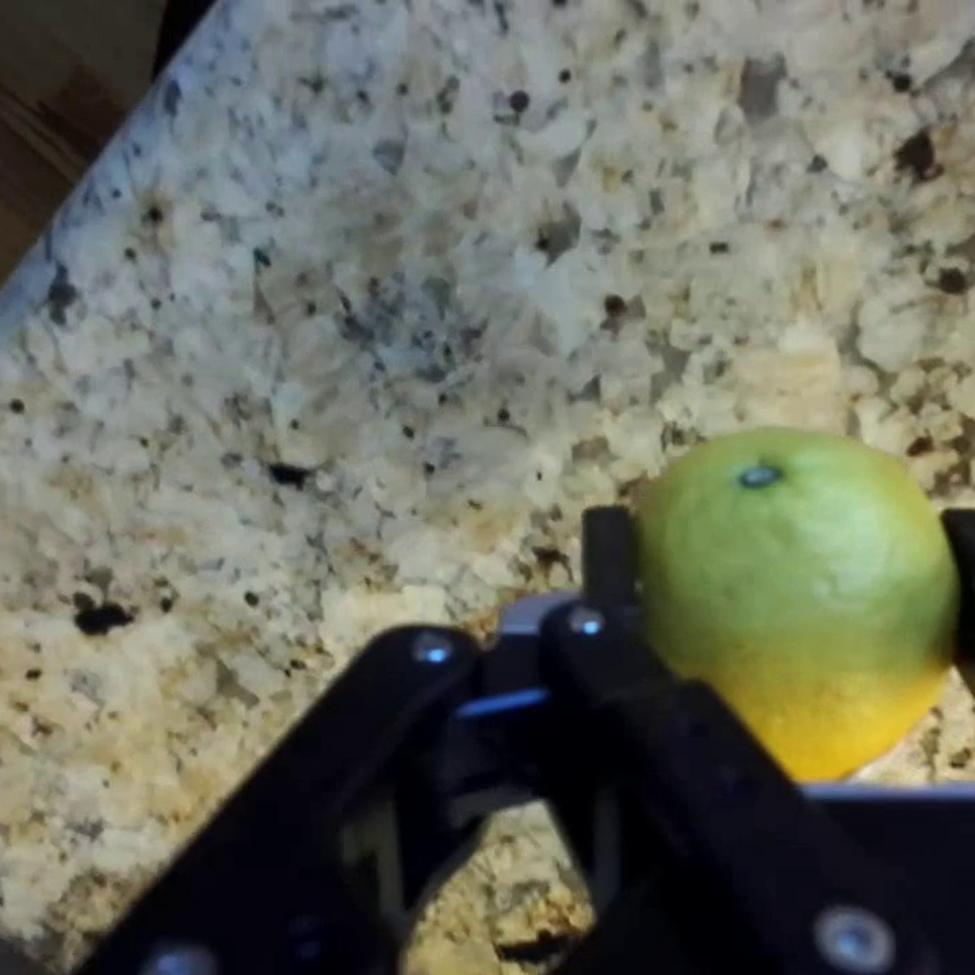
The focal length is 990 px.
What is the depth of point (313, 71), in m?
0.21
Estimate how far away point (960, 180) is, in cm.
21.3
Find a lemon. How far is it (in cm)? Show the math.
Location: (798, 573)
Edge pixels: (676, 462), (932, 704)
Apparent size = sqrt((932 - 676)^2 + (704 - 462)^2) = 352 px
Physical size ≈ 5.4 cm
Depth = focal length * physical size / apparent size = 990 * 5.4 / 352 = 15.2 cm
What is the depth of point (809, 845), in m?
0.08
